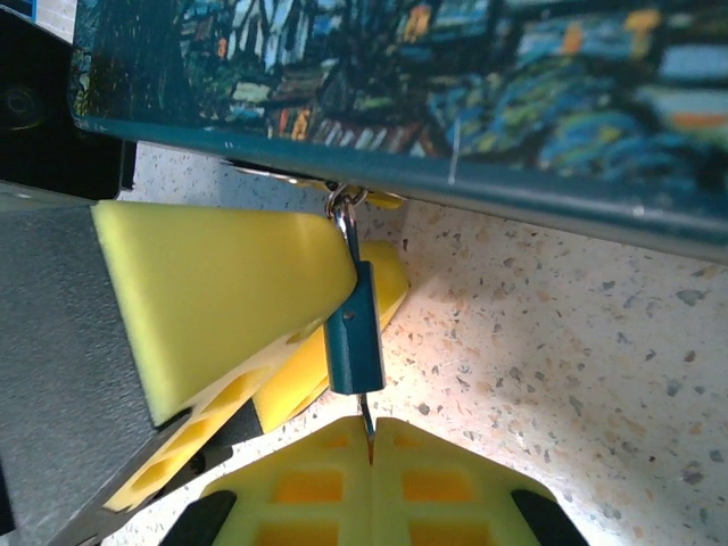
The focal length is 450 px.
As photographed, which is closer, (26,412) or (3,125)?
(26,412)

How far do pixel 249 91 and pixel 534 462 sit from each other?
100 millimetres

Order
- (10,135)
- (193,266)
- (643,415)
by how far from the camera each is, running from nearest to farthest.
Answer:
1. (193,266)
2. (643,415)
3. (10,135)

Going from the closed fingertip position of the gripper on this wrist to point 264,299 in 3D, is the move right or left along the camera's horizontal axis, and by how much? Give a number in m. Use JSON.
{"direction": "left", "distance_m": 0.017}

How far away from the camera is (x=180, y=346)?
6.0 centimetres

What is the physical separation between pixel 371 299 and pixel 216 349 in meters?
0.033

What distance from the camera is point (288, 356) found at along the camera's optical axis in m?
0.084

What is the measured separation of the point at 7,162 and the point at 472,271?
0.122 metres

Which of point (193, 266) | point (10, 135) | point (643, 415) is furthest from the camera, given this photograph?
point (10, 135)

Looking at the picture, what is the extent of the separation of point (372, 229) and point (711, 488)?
0.103m

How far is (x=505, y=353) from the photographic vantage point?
112 mm

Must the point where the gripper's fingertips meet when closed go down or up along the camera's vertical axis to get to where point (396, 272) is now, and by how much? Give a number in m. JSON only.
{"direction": "up", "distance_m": 0.036}

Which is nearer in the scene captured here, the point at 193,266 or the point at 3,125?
the point at 193,266

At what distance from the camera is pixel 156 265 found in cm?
6.2

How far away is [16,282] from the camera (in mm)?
67

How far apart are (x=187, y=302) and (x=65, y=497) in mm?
34

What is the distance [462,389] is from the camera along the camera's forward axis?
119 mm

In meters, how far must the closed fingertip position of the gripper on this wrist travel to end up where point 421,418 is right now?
0.038

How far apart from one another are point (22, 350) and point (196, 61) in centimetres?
5.2

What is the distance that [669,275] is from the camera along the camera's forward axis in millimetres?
89

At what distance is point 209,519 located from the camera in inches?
2.27

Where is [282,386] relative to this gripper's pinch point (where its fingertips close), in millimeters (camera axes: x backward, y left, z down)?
(-33, 25, -4)

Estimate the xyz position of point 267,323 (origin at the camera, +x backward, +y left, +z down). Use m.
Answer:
(-0.068, 0.015, 0.007)

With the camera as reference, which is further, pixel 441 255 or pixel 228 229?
pixel 441 255

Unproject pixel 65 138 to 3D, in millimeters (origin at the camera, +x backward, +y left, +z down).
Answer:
(-124, 85, -39)

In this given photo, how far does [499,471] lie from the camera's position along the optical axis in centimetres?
6.9

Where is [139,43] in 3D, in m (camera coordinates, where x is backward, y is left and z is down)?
(-0.085, 0.044, -0.045)
